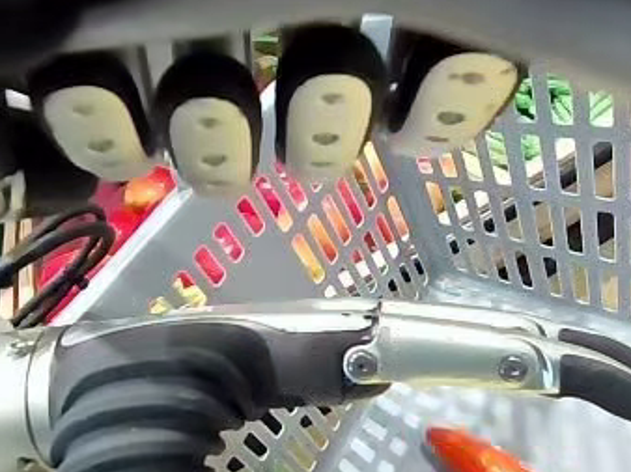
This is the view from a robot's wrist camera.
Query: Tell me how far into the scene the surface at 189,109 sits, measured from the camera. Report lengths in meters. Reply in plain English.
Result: The distance between the lens and the surface at 189,109 is 0.077 m.
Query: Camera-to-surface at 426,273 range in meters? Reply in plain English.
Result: The camera's distance to the surface at 426,273 comes out to 0.407 m.
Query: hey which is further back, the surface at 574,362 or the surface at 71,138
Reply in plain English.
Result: From the camera's viewpoint, the farther of the surface at 574,362 and the surface at 71,138 is the surface at 574,362.
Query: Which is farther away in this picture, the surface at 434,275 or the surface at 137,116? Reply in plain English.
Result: Comparing the surface at 434,275 with the surface at 137,116, the object at greater depth is the surface at 434,275.
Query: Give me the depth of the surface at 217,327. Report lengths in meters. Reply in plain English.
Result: The surface at 217,327 is at a depth of 0.187 m.
